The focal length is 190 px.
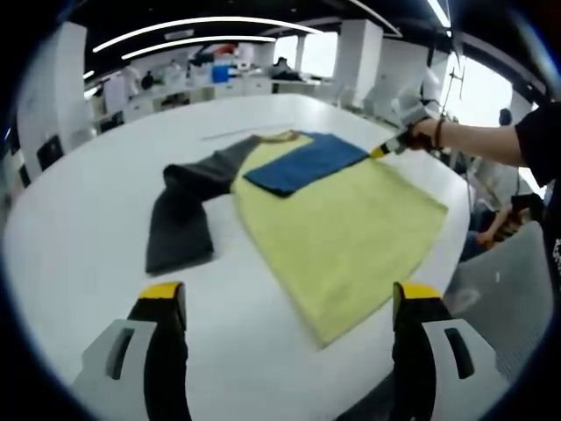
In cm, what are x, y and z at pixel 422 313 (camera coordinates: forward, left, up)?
(5.9, -6.3, -5.0)

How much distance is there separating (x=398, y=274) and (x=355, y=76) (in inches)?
178.51

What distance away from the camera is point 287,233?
0.224 meters

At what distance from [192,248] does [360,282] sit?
0.190 meters

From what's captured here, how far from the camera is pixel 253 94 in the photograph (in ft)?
6.881

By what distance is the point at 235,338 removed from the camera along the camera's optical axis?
0.129 meters

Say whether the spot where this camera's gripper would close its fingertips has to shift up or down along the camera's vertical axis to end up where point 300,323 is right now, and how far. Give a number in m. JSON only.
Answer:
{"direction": "down", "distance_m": 0.056}

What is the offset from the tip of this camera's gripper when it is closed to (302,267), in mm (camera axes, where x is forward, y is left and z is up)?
(68, -19, -14)

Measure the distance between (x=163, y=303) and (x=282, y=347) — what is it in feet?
0.358

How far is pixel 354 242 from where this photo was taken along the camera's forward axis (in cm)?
22.2

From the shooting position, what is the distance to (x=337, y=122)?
0.640 m

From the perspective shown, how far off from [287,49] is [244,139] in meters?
6.465

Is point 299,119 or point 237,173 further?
point 299,119

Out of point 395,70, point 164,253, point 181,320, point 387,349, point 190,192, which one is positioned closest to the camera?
point 181,320

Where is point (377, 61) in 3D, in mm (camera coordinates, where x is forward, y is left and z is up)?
(3068, -2151, 3474)

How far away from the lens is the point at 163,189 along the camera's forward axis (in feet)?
0.876

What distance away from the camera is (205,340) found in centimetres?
12.1

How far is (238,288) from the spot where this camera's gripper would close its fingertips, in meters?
0.069

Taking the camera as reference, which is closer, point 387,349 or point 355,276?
point 387,349

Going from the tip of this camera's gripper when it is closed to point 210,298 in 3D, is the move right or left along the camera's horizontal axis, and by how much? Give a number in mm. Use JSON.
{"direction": "left", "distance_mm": 72}

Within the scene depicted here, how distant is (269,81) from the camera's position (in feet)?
6.926

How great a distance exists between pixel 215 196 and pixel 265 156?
0.142m

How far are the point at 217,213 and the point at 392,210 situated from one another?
0.889 ft

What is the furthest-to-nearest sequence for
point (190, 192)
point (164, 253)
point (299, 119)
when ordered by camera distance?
point (299, 119)
point (190, 192)
point (164, 253)

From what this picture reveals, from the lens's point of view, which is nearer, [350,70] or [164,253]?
[164,253]

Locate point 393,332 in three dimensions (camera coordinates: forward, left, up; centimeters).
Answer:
(13.4, -10.7, -12.8)

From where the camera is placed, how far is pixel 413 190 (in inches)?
13.18
